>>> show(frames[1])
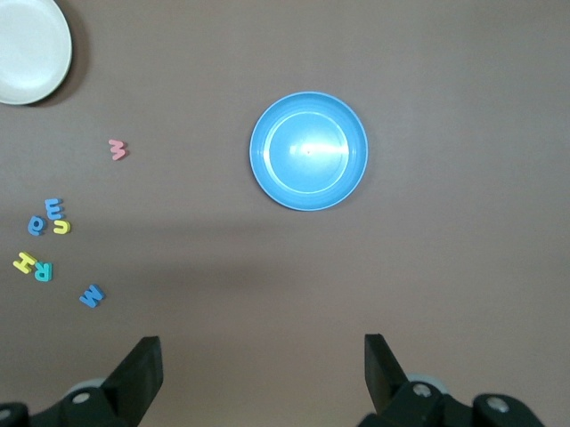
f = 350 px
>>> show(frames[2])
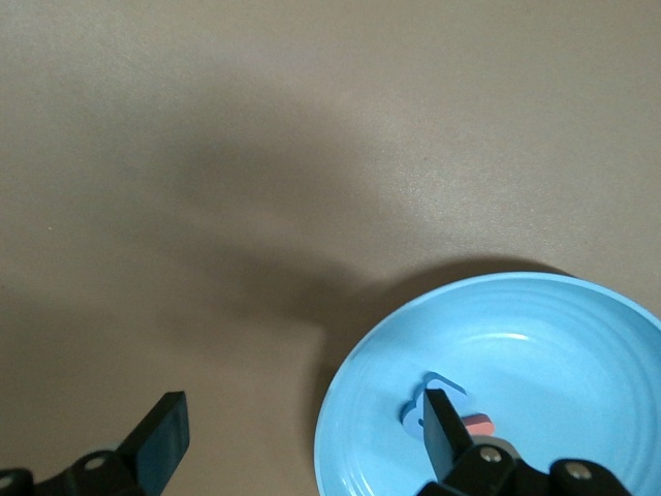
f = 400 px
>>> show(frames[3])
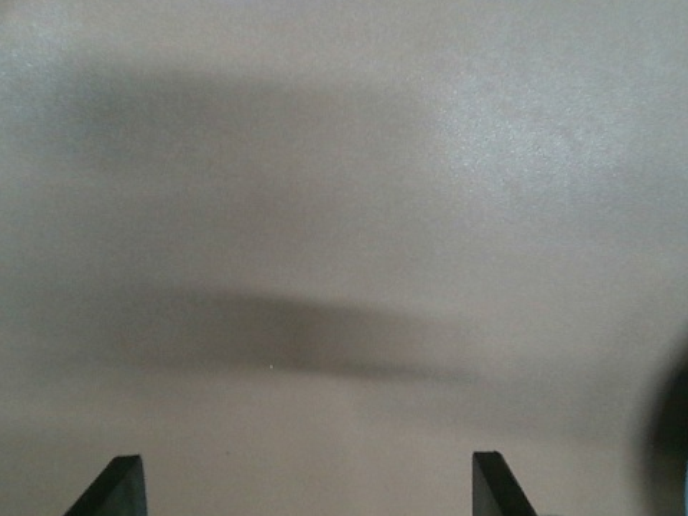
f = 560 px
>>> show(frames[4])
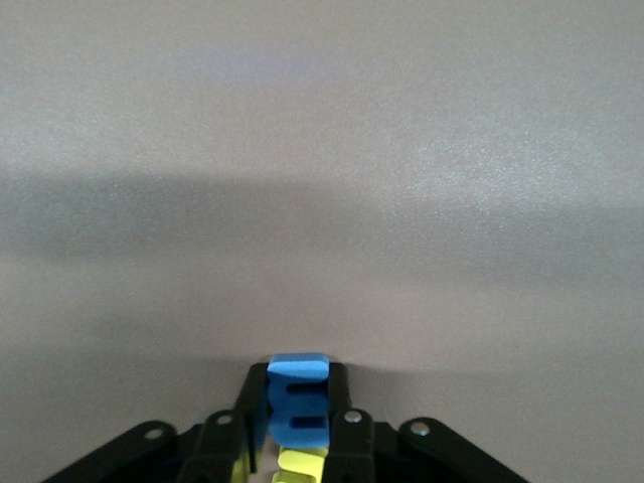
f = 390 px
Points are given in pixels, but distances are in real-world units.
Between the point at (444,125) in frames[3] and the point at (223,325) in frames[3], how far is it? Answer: Approx. 12.1 cm
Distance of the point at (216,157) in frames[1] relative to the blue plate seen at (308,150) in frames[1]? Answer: Approx. 16.0 cm
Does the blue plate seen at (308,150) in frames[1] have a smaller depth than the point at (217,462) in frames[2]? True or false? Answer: False
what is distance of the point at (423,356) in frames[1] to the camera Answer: Approx. 63.0 cm
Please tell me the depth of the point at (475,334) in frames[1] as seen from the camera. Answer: Approx. 62.4 cm
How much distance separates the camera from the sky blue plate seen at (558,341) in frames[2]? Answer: Approx. 20.9 cm
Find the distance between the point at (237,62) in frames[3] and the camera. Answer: Approx. 20.9 cm
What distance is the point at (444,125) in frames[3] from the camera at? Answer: Approx. 21.3 cm
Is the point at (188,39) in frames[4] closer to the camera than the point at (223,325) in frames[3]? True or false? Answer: True
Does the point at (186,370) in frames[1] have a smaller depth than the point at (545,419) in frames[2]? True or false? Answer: False
